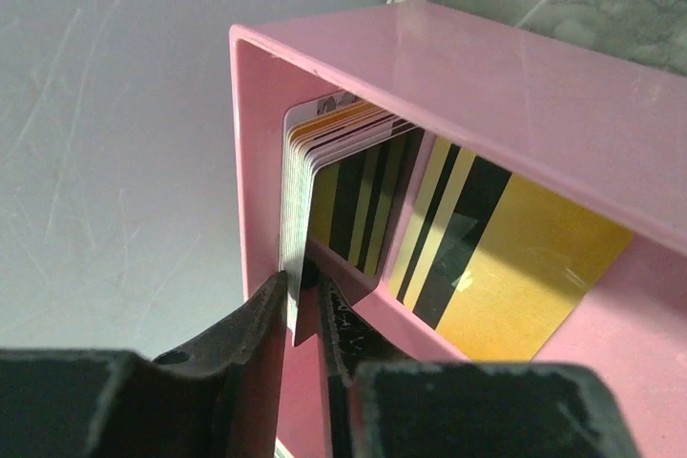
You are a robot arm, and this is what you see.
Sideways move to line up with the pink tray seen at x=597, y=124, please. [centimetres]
The TCP must translate sideways to align with the pink tray, by 5.3 centimeters right.
